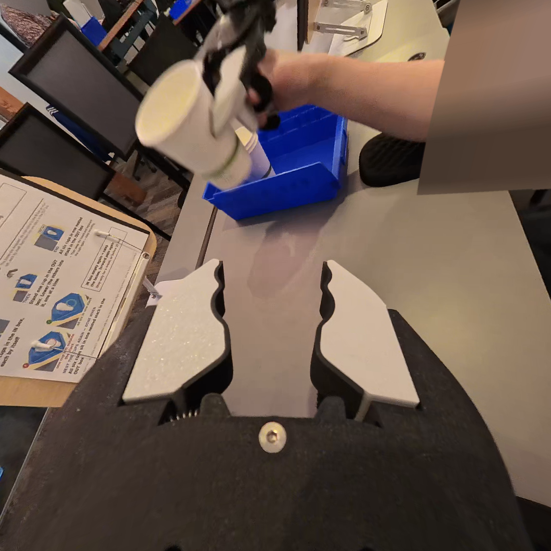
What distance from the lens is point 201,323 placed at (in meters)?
0.083

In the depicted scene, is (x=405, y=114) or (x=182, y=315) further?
(x=405, y=114)

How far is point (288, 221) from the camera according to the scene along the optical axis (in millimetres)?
502

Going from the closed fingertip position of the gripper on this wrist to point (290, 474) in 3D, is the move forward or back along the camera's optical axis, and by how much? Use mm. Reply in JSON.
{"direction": "back", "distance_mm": 100}

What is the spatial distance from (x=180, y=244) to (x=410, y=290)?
59.8cm

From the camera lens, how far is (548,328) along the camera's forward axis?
0.245m

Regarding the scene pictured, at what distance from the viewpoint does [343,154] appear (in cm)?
45.3

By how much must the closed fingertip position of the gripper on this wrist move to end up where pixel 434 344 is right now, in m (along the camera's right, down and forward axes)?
(0.198, 0.094, 0.142)

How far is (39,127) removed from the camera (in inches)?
32.35

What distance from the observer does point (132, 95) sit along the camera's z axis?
829 mm

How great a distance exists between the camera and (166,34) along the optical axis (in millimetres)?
1099

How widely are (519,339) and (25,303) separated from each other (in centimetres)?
64.7

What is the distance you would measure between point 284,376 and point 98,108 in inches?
39.78

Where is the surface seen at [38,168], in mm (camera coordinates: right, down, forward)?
(-847, -381, 824)

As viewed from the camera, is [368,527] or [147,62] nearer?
[368,527]

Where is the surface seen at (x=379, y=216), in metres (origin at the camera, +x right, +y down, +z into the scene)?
(0.180, -0.101, 0.398)

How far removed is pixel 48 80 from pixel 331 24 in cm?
83.9

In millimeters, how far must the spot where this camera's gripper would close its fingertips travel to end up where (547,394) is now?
306

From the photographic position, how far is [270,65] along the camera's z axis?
27.0 centimetres

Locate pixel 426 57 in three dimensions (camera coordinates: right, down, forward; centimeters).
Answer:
(32.8, -47.5, 50.4)

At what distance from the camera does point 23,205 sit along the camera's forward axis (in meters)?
0.372

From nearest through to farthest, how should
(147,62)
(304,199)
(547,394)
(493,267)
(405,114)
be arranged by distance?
(547,394) → (493,267) → (405,114) → (304,199) → (147,62)

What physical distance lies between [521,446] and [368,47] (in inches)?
37.37

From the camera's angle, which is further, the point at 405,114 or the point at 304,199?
the point at 304,199

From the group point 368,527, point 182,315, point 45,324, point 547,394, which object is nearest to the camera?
point 368,527

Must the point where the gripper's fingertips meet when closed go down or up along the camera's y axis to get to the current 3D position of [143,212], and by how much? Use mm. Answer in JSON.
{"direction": "up", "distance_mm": 755}

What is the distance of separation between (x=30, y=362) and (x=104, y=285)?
141mm
